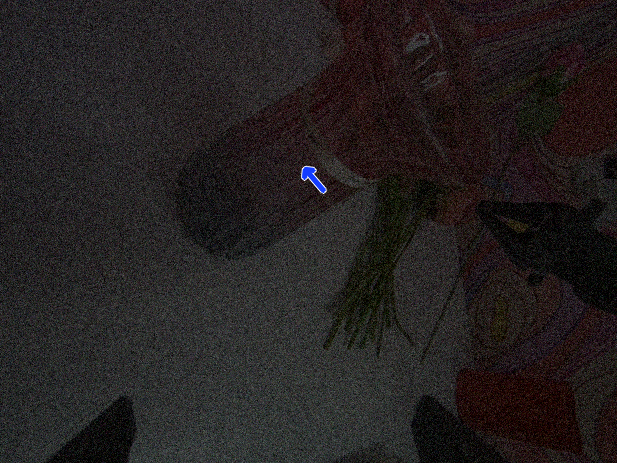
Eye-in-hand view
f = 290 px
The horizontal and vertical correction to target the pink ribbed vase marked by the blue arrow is 2 cm to the right and 5 cm up.
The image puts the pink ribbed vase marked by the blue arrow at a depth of 16 cm.
